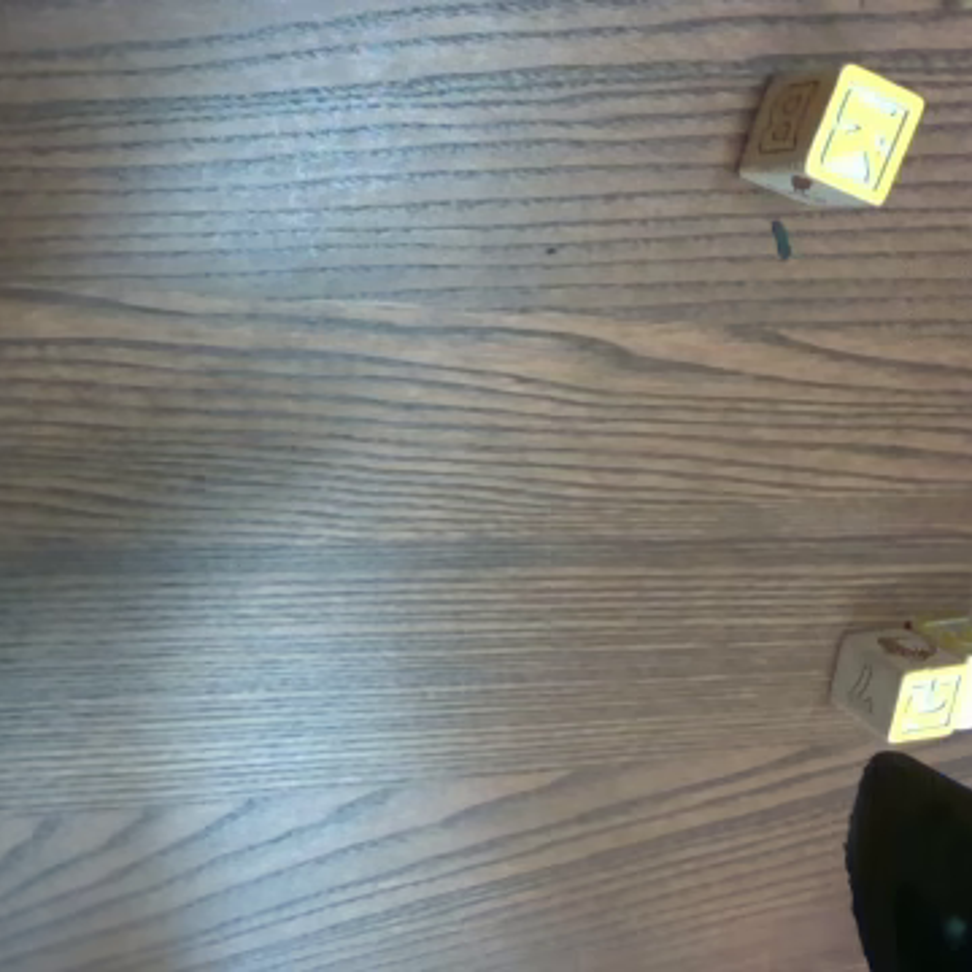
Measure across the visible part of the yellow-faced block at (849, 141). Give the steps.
Actual size ≈ 4.1 cm
Edges: (763, 107), (901, 162)
Size in pixels = √((901 - 763)² + (162 - 107)²) = 149 px
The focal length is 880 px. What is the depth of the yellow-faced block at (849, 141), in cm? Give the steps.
Distance = focal length × actual size / size in pixels = 880 × 4.1 / 149 = 24.2 cm
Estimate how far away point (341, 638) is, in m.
0.280
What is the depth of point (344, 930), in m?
0.318
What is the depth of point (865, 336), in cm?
29.4
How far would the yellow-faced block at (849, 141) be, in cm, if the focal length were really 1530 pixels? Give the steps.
Distance = focal length × actual size / size in pixels = 1530 × 4.1 / 149 = 42.1 cm
